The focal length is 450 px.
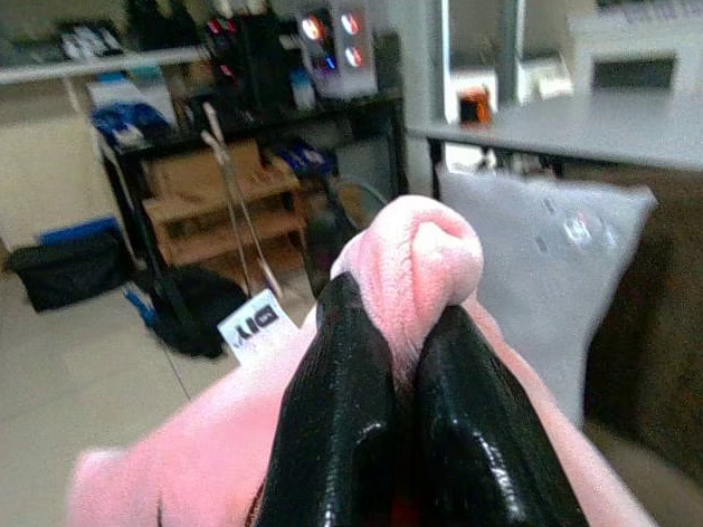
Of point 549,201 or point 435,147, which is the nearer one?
point 549,201

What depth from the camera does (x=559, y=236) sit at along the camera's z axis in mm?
548

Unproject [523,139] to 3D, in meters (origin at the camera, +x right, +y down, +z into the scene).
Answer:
(0.355, -0.256, 0.930)

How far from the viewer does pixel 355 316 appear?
72 millimetres

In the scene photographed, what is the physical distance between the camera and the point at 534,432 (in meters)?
0.061

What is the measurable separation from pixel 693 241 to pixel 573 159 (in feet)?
1.033

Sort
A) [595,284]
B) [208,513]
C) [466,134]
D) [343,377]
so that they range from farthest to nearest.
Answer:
[466,134] > [595,284] > [208,513] > [343,377]

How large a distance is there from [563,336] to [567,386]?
0.215 ft

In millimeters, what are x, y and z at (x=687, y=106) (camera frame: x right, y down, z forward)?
(723, -338, 967)

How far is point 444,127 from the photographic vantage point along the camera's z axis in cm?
110.5

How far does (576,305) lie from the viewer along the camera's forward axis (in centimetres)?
54.4

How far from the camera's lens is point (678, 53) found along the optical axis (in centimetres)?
111.2

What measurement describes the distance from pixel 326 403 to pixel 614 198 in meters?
0.593

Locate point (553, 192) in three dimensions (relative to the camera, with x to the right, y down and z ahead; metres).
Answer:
(0.255, -0.089, 0.569)

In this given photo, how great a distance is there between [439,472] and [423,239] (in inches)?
1.41

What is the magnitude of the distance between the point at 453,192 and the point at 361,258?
582 millimetres

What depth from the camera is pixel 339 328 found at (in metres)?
0.071

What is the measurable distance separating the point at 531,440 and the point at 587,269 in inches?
21.44

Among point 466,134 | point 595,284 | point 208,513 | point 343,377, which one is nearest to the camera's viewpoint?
point 343,377

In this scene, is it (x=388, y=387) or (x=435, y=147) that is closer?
(x=388, y=387)

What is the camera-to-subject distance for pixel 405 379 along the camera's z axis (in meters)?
0.071

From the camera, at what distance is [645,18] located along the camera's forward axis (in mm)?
1151
